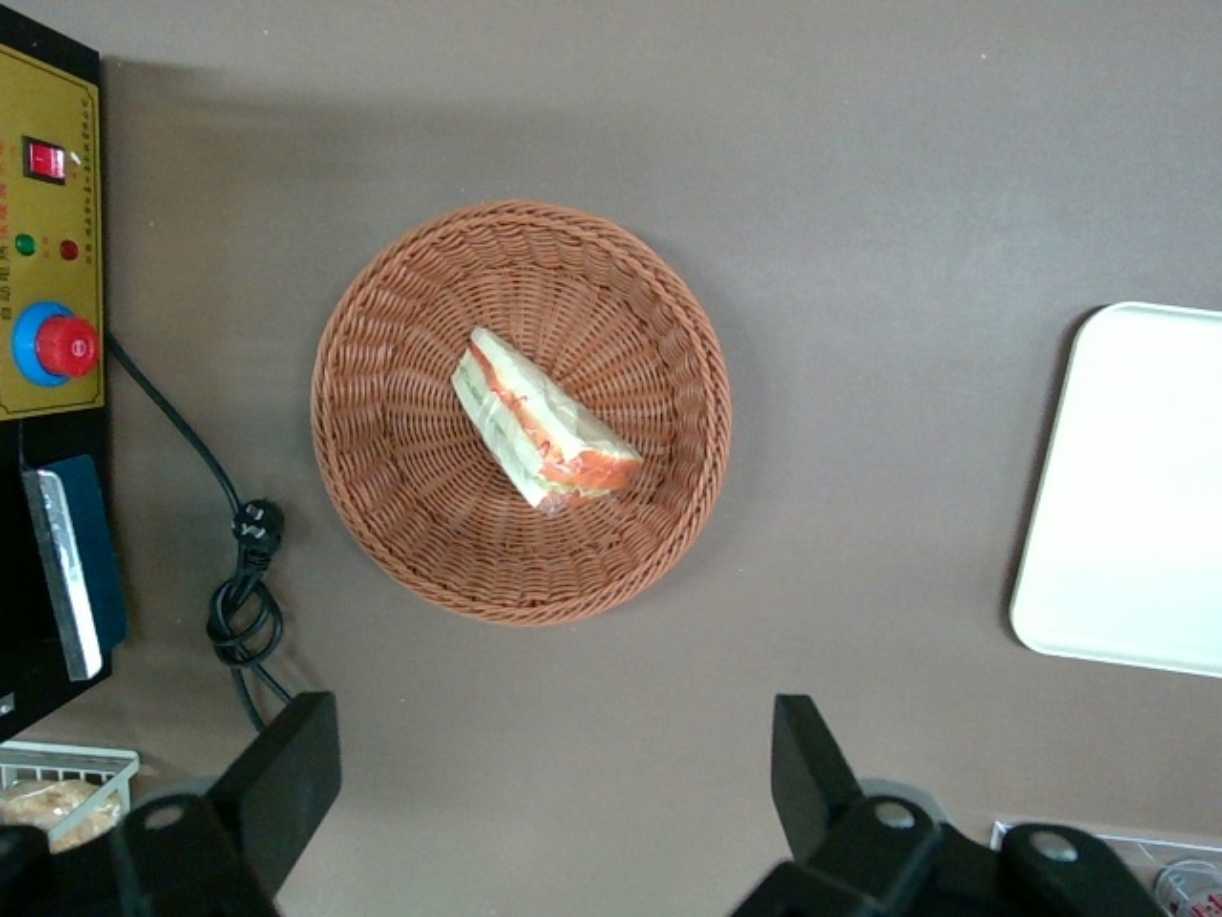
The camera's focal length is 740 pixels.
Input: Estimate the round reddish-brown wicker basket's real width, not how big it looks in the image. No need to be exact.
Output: About 293 millimetres across.
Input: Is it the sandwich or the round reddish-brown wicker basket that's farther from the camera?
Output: The farther one is the round reddish-brown wicker basket.
